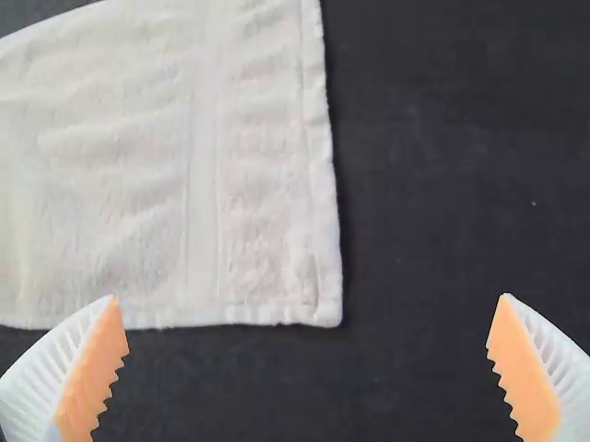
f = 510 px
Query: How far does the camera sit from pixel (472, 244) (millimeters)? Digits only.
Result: 255
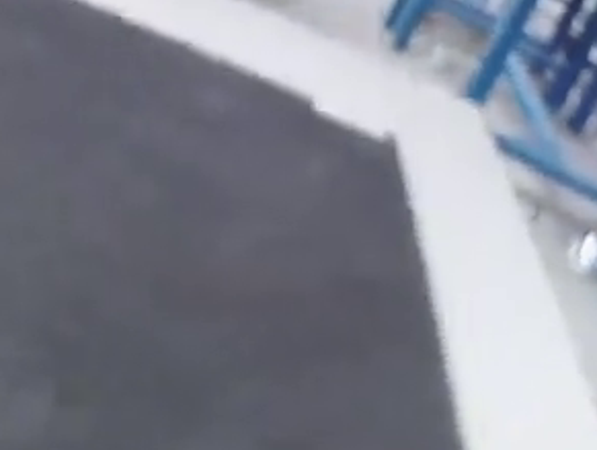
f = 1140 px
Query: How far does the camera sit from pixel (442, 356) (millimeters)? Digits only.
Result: 669
